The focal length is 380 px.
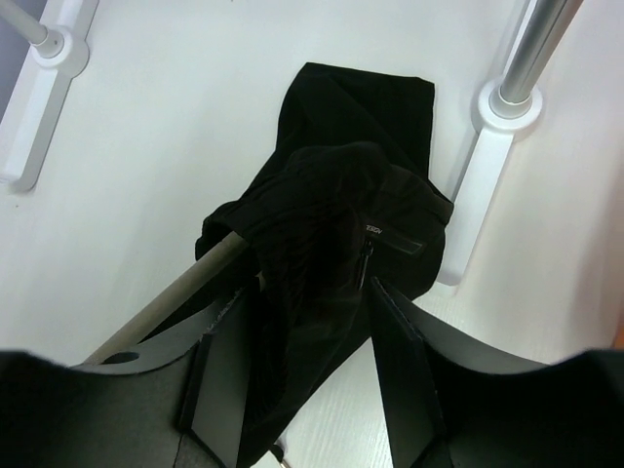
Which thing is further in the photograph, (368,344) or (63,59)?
(63,59)

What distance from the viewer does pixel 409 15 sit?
1.319 feet

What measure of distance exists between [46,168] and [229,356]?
0.485m

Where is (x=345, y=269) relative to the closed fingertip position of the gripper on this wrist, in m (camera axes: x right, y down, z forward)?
(0.014, -0.007, 0.004)

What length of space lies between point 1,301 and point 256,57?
410 mm

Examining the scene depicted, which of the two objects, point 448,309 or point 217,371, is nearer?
point 217,371

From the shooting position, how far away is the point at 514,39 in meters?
0.370

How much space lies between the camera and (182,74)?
444 millimetres

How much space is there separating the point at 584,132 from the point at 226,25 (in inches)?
15.57

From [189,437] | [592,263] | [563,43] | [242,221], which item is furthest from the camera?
[563,43]

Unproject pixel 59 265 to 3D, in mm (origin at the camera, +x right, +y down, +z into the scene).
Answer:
(-294, 31, 433)

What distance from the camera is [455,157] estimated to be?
0.368 m

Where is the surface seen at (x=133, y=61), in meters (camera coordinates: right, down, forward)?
(-0.223, -0.215, 0.461)

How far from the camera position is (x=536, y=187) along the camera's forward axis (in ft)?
1.149

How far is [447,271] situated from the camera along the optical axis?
0.333 metres

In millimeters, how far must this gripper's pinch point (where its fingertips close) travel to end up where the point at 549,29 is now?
227

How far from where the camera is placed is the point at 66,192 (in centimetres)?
44.8

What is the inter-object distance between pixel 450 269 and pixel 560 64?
0.755ft

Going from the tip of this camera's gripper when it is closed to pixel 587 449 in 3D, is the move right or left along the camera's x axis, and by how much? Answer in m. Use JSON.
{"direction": "right", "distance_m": 0.027}

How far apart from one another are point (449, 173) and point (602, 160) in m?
0.134

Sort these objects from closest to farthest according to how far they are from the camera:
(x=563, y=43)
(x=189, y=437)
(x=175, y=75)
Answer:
(x=189, y=437) → (x=563, y=43) → (x=175, y=75)

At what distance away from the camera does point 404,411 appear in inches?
3.64

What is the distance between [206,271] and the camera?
137 millimetres

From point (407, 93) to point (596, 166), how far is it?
18.6cm

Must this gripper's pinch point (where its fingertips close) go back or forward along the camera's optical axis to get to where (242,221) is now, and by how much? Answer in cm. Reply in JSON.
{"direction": "back", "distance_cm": 2.9}

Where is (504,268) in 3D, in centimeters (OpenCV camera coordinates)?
(17.1, 2.8, 34.4)

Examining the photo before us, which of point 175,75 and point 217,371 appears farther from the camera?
point 175,75
